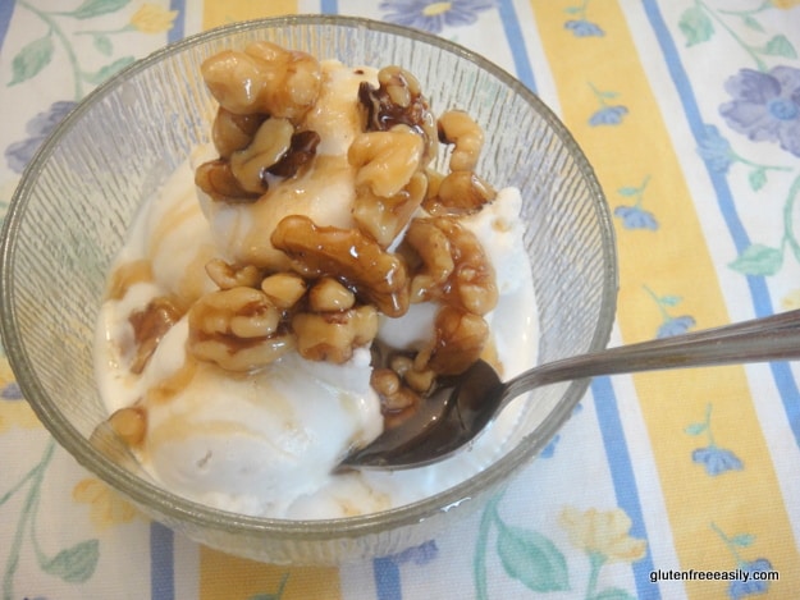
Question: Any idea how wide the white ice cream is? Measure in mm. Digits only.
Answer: 90

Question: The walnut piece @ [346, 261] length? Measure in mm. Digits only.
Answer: 28

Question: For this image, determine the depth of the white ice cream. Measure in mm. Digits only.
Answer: 231

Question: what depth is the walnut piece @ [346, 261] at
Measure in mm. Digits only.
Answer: 216

